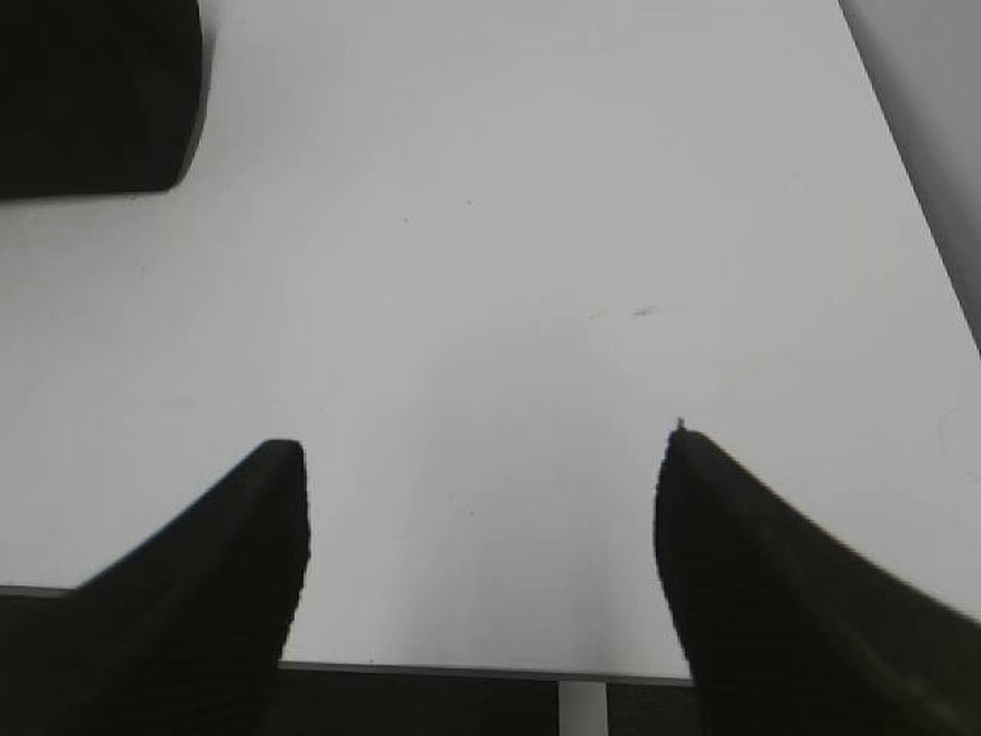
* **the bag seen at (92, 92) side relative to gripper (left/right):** left
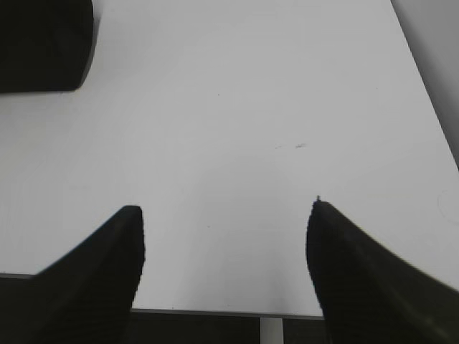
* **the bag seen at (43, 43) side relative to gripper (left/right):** left
